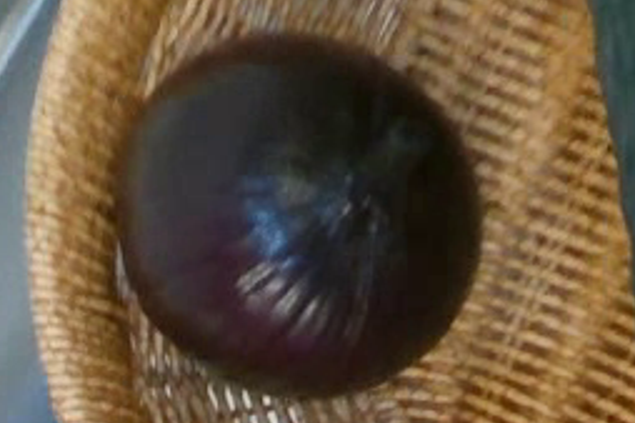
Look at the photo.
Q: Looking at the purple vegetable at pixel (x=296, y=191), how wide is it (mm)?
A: 77 millimeters.
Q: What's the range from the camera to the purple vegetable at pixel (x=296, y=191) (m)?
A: 0.308 meters.
